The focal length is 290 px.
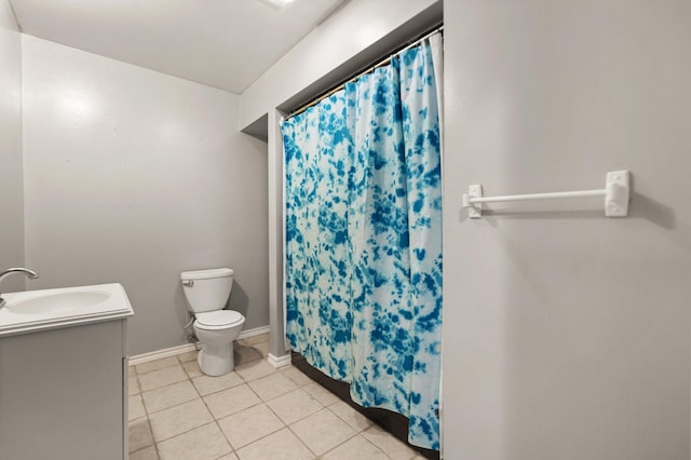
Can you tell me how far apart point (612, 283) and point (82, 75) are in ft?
10.9

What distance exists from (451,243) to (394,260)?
0.38 metres

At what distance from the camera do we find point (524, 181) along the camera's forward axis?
978 mm

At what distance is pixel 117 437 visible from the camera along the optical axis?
1128 mm

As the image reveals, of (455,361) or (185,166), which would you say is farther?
(185,166)

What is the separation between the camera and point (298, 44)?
2.04m

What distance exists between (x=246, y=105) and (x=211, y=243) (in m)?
1.35

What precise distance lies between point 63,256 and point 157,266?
590mm

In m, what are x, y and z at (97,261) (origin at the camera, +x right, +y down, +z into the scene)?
(-1.92, 0.25, 2.23)

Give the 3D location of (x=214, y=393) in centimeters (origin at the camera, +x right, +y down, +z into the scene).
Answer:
(-90, 113, 198)

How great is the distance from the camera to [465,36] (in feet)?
3.62

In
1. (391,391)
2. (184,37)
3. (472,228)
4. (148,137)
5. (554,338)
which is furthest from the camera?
(148,137)

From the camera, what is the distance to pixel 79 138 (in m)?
2.15

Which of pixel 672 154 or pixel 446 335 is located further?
pixel 446 335

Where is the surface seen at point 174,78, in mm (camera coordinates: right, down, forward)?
(-1498, -1328, 2521)

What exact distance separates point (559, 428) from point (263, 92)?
2754 mm

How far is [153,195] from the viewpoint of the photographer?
96.3 inches

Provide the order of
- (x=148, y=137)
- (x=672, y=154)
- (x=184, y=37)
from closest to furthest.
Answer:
1. (x=672, y=154)
2. (x=184, y=37)
3. (x=148, y=137)

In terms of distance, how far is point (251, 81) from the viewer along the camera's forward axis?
260 centimetres

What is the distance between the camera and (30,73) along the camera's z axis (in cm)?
199

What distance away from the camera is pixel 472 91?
1.10 metres

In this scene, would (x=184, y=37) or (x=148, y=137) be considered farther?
(x=148, y=137)

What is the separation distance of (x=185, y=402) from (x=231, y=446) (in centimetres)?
59
